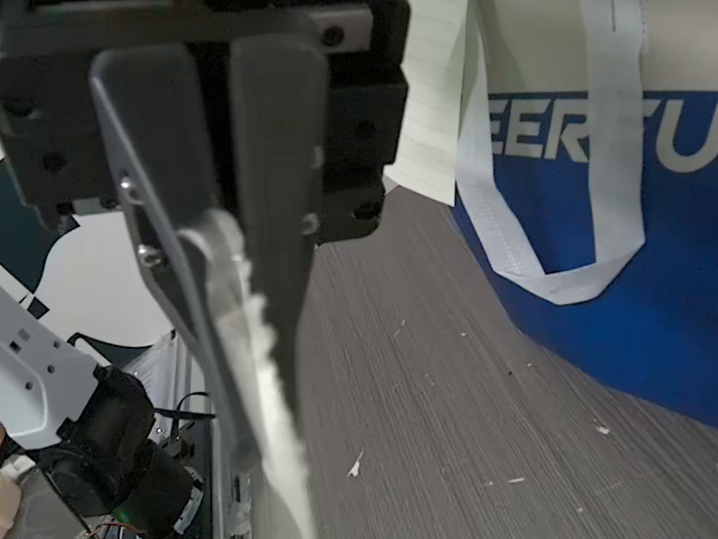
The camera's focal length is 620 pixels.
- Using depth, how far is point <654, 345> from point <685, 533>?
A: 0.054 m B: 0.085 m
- B: 0.085 m
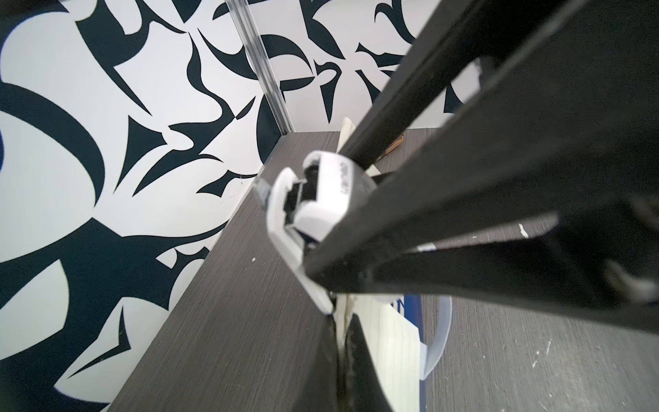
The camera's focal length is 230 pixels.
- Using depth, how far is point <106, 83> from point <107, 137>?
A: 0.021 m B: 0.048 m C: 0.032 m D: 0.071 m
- D: 0.071 m
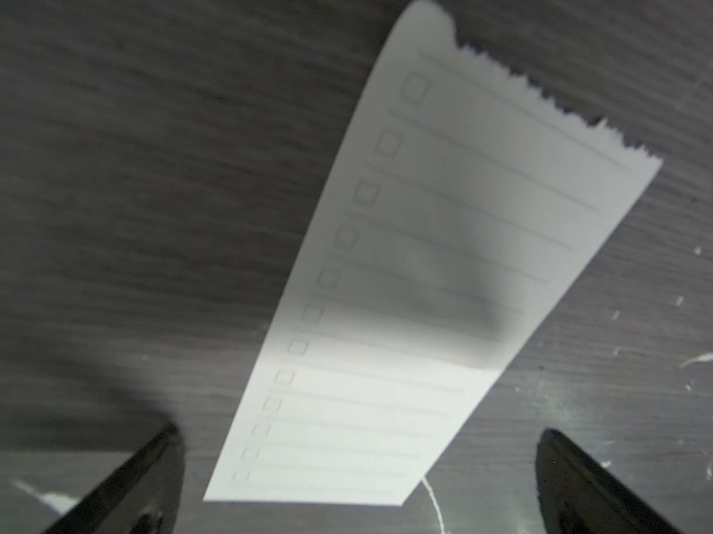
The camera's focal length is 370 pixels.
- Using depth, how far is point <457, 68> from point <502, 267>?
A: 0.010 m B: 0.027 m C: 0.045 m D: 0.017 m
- C: 0.045 m
